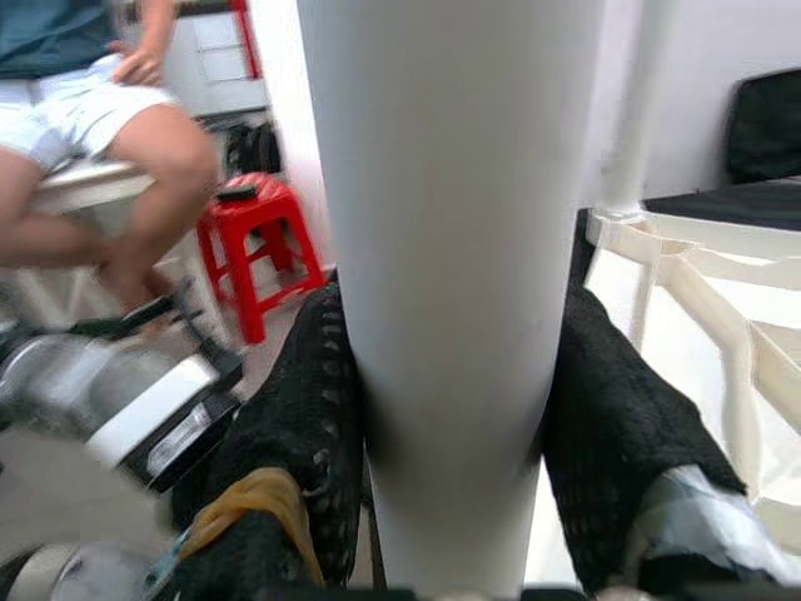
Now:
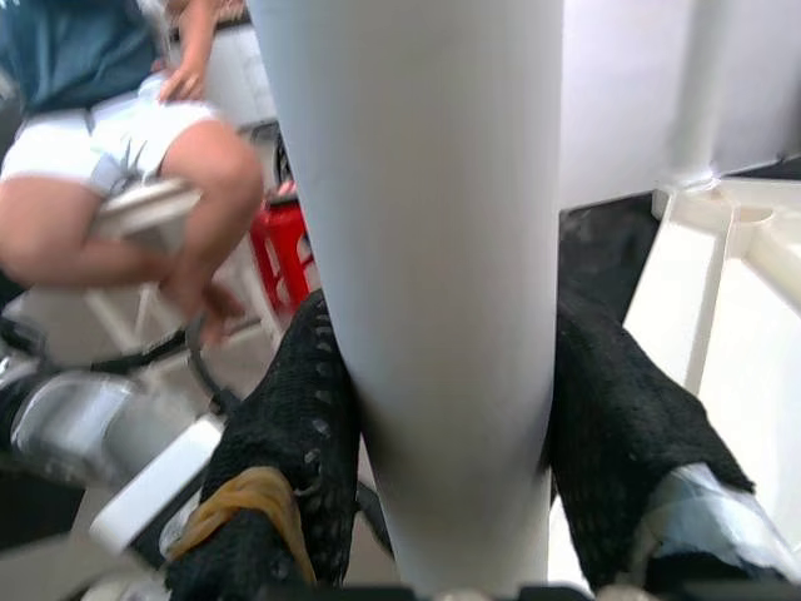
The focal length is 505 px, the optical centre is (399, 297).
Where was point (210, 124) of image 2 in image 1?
[167, 110]
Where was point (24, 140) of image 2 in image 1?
out of view
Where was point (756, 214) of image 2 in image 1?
[677, 247]
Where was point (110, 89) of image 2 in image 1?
[59, 64]
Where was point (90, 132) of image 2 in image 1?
[34, 104]
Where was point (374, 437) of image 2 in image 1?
on the gripper
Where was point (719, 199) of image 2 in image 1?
[645, 231]
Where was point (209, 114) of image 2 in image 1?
[166, 100]
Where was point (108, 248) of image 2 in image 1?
[47, 224]
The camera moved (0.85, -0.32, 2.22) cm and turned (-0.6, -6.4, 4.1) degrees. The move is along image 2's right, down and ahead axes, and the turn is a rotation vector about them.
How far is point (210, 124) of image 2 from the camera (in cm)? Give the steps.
Same point in image 1: (167, 110)
Lens distortion: small
With the camera's turn undone = (167, 110) rotated by (0.6, 6.4, -4.1) degrees = (219, 127)
Disparity in x = 219 - 210 = 9 px, too small to triangulate
Depth by eye ≈ 98.9 cm
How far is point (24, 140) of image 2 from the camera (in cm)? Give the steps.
Same point in image 1: out of view, so can't triangulate
Depth by eye ≈ 92.6 cm
